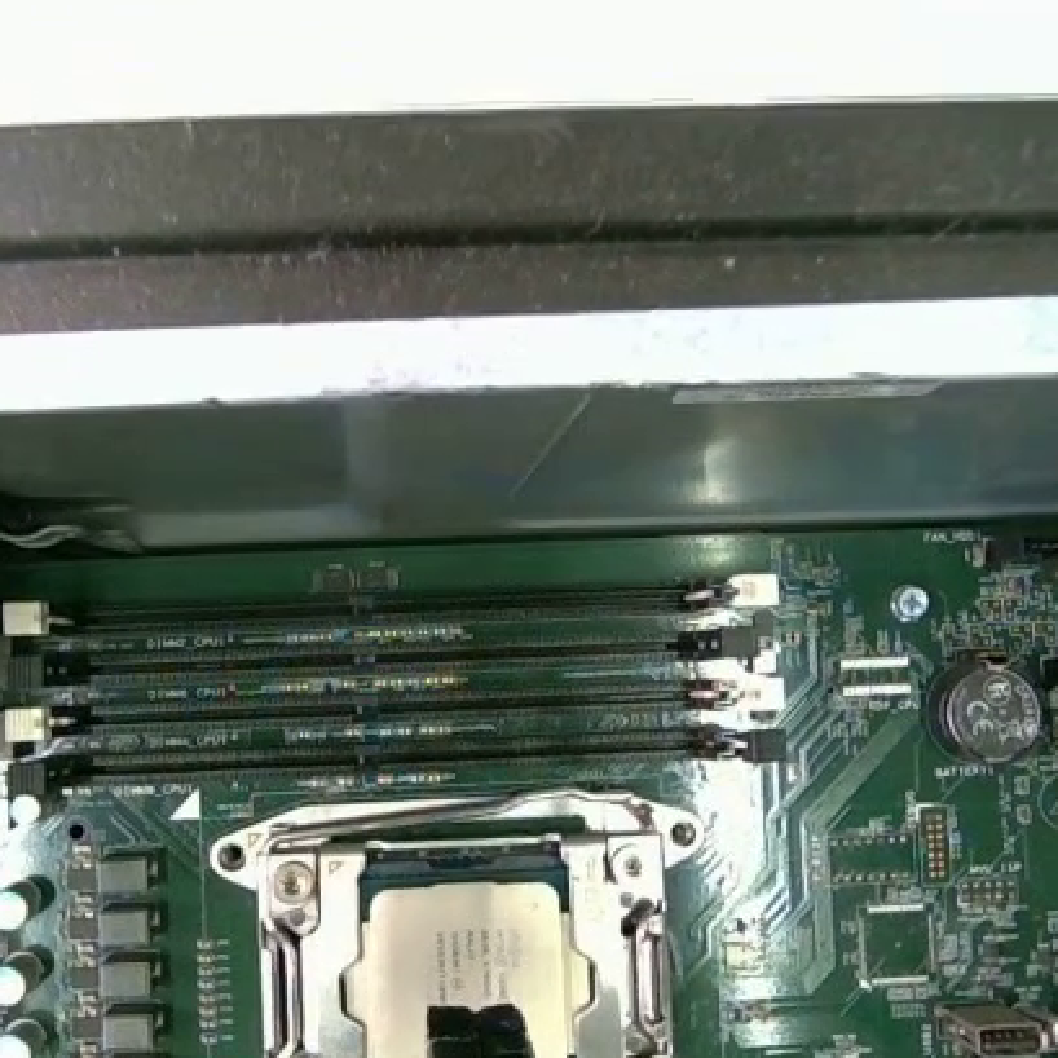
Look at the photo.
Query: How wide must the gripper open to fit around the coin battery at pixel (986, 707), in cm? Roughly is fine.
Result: 2cm
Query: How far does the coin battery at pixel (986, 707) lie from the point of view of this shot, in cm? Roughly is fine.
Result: 21cm
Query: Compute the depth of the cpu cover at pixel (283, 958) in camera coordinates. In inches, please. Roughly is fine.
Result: 8in
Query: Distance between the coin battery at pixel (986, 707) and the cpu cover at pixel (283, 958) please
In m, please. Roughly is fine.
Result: 0.15m
